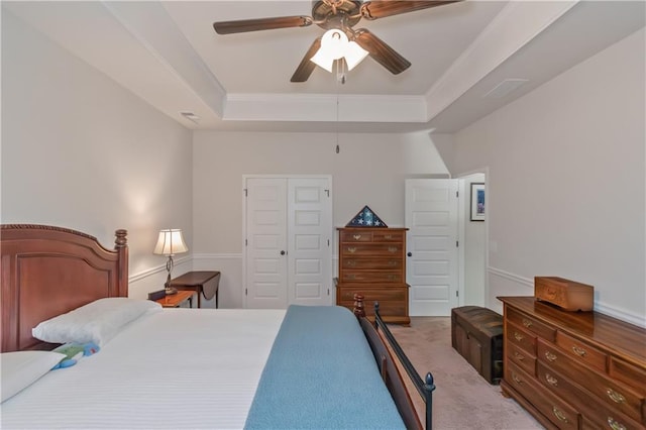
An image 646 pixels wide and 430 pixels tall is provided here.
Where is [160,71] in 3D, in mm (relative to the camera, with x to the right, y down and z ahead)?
(-1293, -1148, 2461)

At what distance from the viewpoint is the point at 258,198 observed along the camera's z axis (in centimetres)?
443

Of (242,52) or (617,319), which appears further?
(242,52)

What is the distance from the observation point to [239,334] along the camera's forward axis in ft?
6.29

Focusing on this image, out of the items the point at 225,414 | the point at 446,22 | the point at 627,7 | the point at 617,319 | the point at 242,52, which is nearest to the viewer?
the point at 225,414

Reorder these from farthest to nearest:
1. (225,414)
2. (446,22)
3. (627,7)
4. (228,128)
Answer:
1. (228,128)
2. (446,22)
3. (627,7)
4. (225,414)

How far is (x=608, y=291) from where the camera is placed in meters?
2.11

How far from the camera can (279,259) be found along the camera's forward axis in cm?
445

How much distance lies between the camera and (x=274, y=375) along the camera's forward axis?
4.44 ft

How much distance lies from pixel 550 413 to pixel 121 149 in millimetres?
3848

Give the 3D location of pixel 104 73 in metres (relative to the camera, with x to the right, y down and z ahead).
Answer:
(-1.76, -1.14, 2.48)

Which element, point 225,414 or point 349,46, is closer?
point 225,414

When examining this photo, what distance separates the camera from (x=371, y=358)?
157cm

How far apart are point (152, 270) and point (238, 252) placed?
4.31ft

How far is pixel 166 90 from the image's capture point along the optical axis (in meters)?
2.85

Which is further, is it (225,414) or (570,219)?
(570,219)

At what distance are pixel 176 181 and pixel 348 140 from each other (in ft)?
7.82

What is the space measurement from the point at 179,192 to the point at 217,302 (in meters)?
1.62

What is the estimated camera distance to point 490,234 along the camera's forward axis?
142 inches

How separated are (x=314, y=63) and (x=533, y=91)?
7.19 ft

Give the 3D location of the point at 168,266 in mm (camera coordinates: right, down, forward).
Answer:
(-1689, 567, 3361)

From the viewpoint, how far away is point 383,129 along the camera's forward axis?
4211 mm

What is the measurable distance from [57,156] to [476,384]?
12.0 feet
